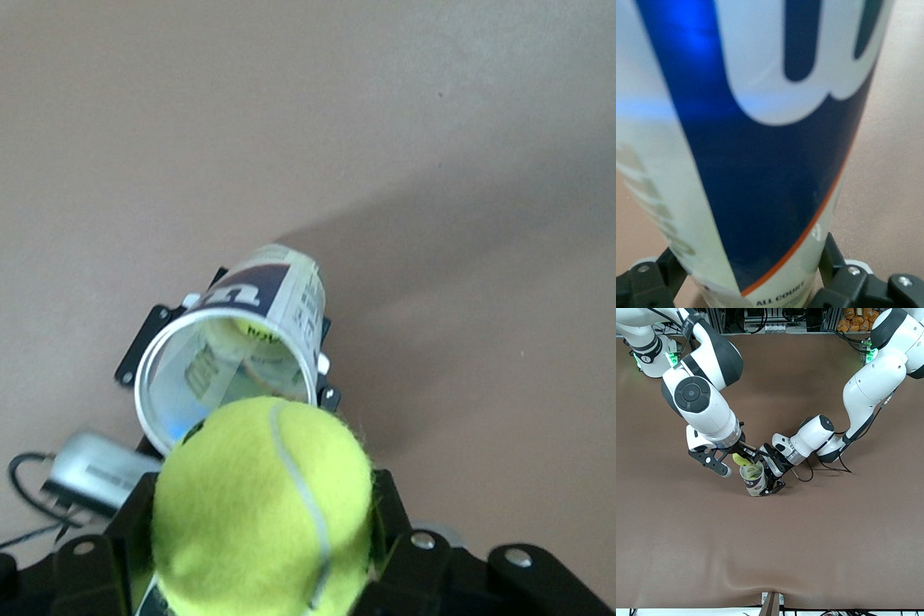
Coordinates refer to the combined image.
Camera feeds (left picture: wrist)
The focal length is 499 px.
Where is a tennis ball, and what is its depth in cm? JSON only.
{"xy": [261, 503], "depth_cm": 11.9}
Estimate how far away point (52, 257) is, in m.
0.408
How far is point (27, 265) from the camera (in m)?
0.412
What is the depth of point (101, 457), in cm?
23.2
